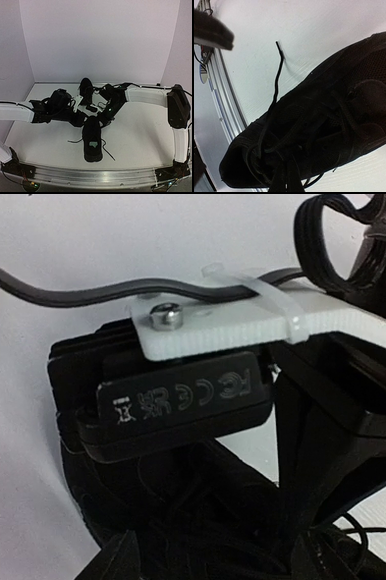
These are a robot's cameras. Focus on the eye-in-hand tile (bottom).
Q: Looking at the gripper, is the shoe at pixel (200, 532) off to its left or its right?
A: Left
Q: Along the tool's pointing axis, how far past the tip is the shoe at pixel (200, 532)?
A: About 0.051 m
